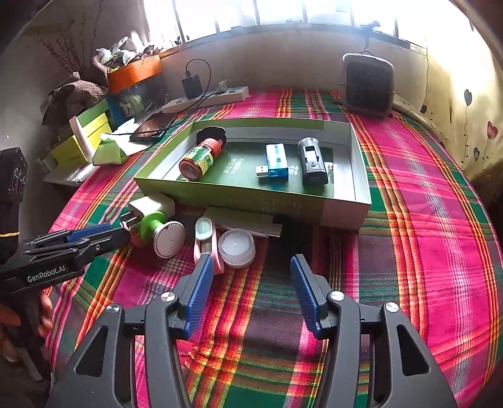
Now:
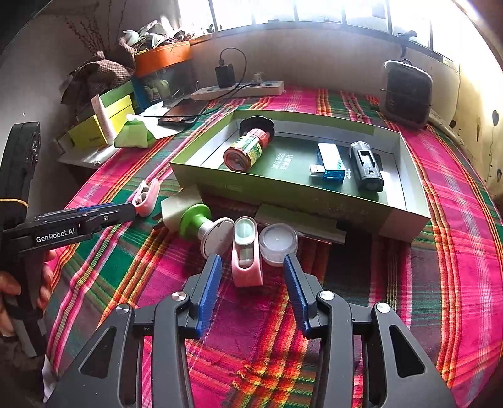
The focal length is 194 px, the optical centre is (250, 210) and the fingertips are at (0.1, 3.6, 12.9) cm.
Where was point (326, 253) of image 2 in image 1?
[266, 247]
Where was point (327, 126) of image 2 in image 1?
[279, 127]
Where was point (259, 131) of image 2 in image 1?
[211, 140]
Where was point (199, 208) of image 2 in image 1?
[155, 215]
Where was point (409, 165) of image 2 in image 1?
[357, 154]
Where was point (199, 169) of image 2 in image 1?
[158, 181]
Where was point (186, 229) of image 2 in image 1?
[145, 233]
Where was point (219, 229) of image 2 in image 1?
[169, 231]
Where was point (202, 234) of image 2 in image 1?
[155, 236]
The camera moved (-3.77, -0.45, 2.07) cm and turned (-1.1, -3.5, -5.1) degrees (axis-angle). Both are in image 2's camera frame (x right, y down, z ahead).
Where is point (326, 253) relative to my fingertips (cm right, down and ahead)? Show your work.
In image 1: (266, 247)
Lens distortion: too large to triangulate
Depth by eye ≈ 13.5 cm
Right of the camera ≈ 5.7 cm
Down from the camera ≈ 3.2 cm
From the fingertips = (right, down, depth) − fingertips = (5.7, 3.2, 13.5) − (0.1, 3.6, 12.9) = (5.6, -0.4, 0.6) cm
Between the fingers? no
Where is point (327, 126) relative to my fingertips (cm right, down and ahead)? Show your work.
In image 1: (279, 127)
Lens distortion: too large to triangulate
Depth by eye ≈ 22.2 cm
Right of the camera ≈ 10.2 cm
Down from the camera ≈ -11.1 cm
From the fingertips = (right, down, depth) − fingertips = (10.2, -11.1, 22.2) − (0.1, 3.6, 12.9) = (10.1, -14.7, 9.3) cm
Between the fingers? no
